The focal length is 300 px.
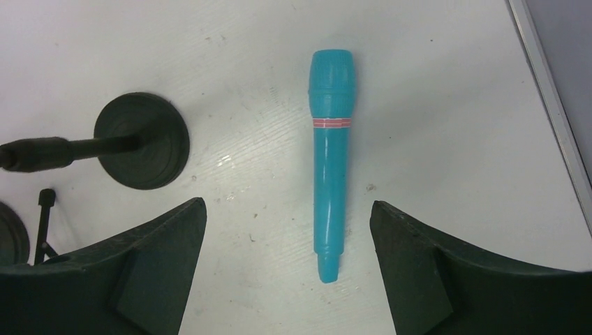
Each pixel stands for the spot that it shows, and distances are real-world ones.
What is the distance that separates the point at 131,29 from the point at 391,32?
275 millimetres

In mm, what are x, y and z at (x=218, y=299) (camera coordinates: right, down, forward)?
(-92, 162, 368)

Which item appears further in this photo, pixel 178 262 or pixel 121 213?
pixel 121 213

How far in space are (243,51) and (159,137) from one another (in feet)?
0.422

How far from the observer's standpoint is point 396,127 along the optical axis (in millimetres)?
309

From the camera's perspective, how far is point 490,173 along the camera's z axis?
0.997 feet

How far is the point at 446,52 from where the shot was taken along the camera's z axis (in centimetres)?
29.1

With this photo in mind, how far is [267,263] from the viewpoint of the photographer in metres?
0.351

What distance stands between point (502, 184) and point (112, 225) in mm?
443

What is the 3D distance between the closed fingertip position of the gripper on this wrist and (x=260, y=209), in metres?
0.198

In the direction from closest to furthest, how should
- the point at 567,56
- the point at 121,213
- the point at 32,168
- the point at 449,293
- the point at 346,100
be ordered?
the point at 449,293 < the point at 32,168 < the point at 346,100 < the point at 567,56 < the point at 121,213

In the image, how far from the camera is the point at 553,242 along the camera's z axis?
0.307 m

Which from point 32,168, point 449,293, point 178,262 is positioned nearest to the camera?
point 449,293

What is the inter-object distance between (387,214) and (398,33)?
0.236 metres

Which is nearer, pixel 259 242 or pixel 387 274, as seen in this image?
pixel 387 274

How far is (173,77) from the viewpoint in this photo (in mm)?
330

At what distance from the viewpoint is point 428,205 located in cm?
31.7

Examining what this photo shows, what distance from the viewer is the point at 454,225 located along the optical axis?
317 mm

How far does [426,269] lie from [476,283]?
2.5cm

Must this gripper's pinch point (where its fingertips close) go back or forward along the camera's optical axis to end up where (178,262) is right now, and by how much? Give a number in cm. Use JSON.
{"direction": "back", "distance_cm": 3.6}

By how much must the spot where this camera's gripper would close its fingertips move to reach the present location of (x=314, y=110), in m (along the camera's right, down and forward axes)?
(0.022, -0.071, 0.136)

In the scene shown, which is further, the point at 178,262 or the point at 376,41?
the point at 376,41

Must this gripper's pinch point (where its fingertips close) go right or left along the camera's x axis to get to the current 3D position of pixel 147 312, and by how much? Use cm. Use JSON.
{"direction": "left", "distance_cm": 4.1}

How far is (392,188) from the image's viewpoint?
31.9 cm

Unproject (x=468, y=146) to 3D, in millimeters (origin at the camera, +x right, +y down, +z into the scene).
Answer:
(175, -21, 303)

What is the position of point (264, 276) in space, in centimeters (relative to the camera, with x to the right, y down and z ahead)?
(-3.5, 12.8, 35.5)
